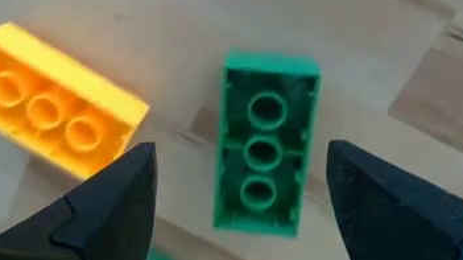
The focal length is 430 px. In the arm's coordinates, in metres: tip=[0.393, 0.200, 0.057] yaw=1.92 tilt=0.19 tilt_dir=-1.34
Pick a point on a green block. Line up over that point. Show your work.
Green block: at (264, 161)
Going straight down, the gripper lands at: (259, 103)
Offset right in the picture ≈ 0.003 m
Offset up in the picture ≈ -0.021 m
Picture right, in the arm's axes = (cos(yaw), sin(yaw)) = (cos(1.92), sin(1.92)) = (-0.342, 0.940)
Picture up, in the arm's axes = (-sin(yaw), cos(yaw)) = (-0.940, -0.342)
Move = offset right × picture right + offset up × picture up = 0.003 × (-0.342, 0.940) + (-0.021) × (-0.940, -0.342) = (0.019, 0.010) m
Goal = tip + move = (0.393, 0.200) + (0.019, 0.010) = (0.412, 0.210) m
Distance to move = √(0.019² + 0.010²) = 0.021 m
Lined up before the move (within 0.02 m)? 0.021 ≥ 0.02, so no
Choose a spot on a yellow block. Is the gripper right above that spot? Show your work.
Yellow block: at (46, 100)
Going straight down, the gripper lands at: (259, 103)
Offset right in the picture ≈ -0.077 m
Offset up in the picture ≈ -0.004 m
Picture right, in the arm's axes = (cos(yaw), sin(yaw)) = (cos(1.92), sin(1.92)) = (-0.342, 0.940)
Picture up, in the arm's axes = (-sin(yaw), cos(yaw)) = (-0.940, -0.342)
Move = offset right × picture right + offset up × picture up = -0.077 × (-0.342, 0.940) + (-0.004) × (-0.940, -0.342) = (0.030, -0.071) m
Goal = tip + move = (0.393, 0.200) + (0.030, -0.071) = (0.423, 0.129) m
Distance to move = √(0.030² + (-0.071)²) = 0.077 m
Lined up (within 0.02 m)? 0.077 ≥ 0.02, so no
